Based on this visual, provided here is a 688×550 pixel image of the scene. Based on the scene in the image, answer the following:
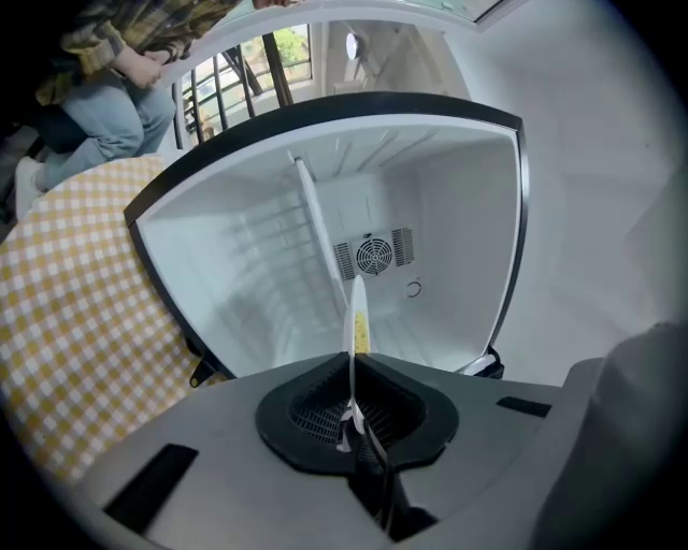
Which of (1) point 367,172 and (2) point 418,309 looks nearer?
(1) point 367,172

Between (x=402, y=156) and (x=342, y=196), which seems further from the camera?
(x=342, y=196)

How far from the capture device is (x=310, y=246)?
333 millimetres

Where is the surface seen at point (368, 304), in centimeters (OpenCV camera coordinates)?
(5.3, 8.0, 40.7)

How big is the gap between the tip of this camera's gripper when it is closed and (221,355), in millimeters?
192

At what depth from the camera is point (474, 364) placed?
245 mm

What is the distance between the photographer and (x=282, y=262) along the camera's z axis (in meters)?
0.34

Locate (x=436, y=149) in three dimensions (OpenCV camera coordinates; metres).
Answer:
(0.119, -0.164, 0.168)

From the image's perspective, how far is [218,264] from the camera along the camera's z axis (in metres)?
0.21

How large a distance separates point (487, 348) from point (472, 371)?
5.6 cm

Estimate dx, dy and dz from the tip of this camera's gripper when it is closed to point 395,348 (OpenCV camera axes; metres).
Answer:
(0.095, 0.110, 0.216)

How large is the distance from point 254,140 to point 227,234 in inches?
8.25

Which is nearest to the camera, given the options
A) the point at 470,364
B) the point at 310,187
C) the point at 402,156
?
the point at 310,187

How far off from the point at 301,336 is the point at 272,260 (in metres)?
0.22

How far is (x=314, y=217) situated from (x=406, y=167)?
0.822 ft

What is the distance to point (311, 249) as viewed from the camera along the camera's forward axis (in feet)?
1.10

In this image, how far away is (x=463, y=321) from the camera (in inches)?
11.14

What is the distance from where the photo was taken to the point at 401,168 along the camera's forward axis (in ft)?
0.91

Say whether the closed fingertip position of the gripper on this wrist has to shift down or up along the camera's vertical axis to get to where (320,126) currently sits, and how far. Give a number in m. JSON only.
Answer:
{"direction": "up", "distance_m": 0.158}

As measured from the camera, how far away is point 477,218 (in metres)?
0.20

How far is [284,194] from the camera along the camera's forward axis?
0.28 m

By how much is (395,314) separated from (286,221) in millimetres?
346

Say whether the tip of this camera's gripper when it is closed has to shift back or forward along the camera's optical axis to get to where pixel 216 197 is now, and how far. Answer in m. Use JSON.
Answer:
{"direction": "forward", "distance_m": 0.030}

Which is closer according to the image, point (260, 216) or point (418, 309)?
point (260, 216)

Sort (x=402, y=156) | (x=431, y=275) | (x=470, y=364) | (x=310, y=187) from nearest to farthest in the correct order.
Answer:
(x=310, y=187)
(x=402, y=156)
(x=470, y=364)
(x=431, y=275)

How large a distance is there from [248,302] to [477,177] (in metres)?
0.41

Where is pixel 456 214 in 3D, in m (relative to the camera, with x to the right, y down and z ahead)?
(0.183, -0.100, 0.235)
